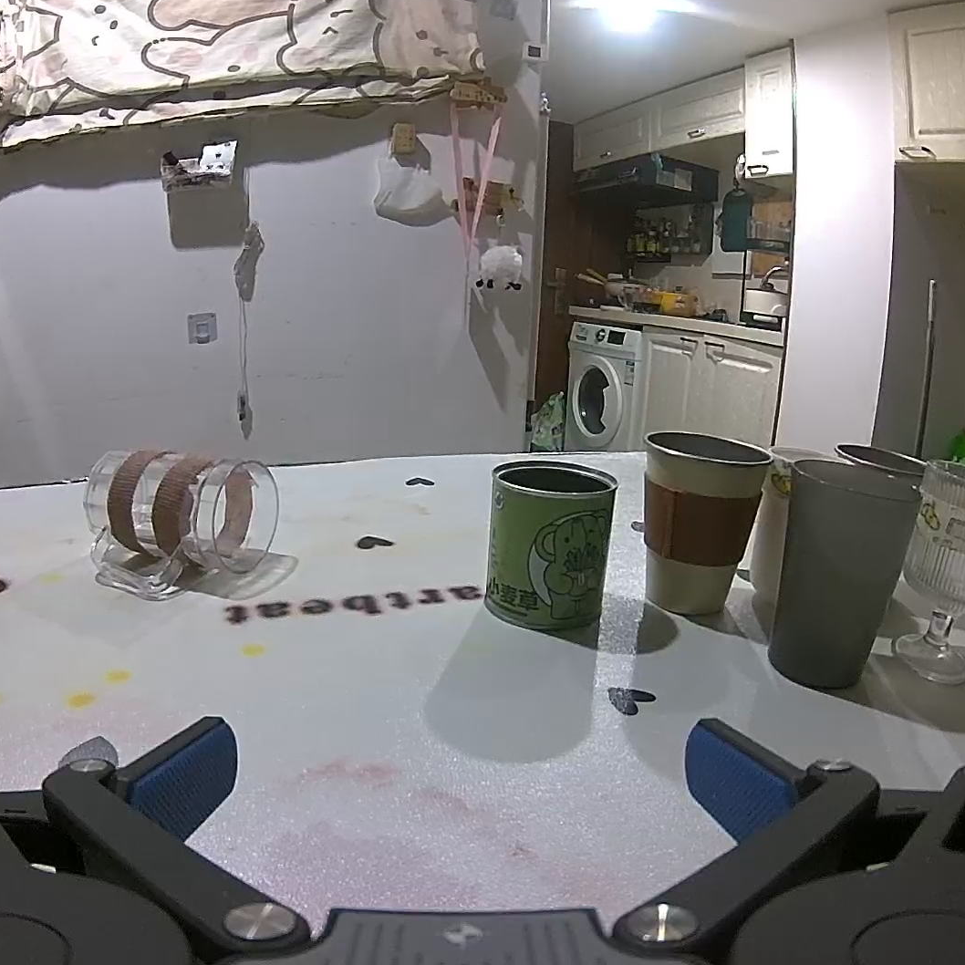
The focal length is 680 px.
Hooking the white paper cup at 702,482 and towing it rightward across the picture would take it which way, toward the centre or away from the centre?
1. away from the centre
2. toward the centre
1
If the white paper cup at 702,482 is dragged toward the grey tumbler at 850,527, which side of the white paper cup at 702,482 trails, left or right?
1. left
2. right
1
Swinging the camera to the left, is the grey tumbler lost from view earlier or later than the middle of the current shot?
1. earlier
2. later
1
